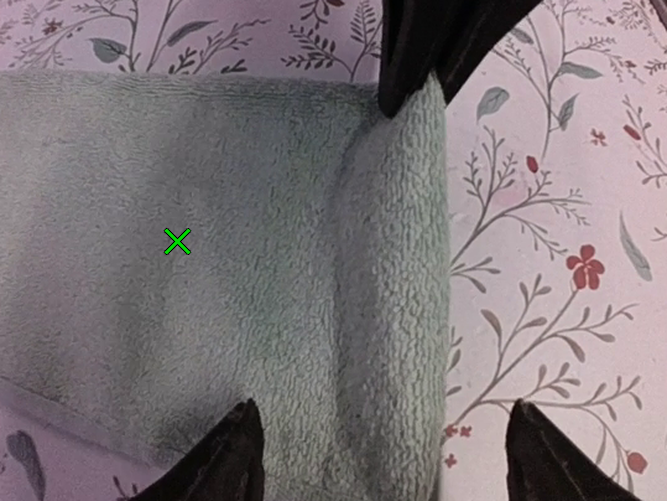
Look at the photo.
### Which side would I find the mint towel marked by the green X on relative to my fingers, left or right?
left

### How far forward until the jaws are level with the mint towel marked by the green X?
0.045 m

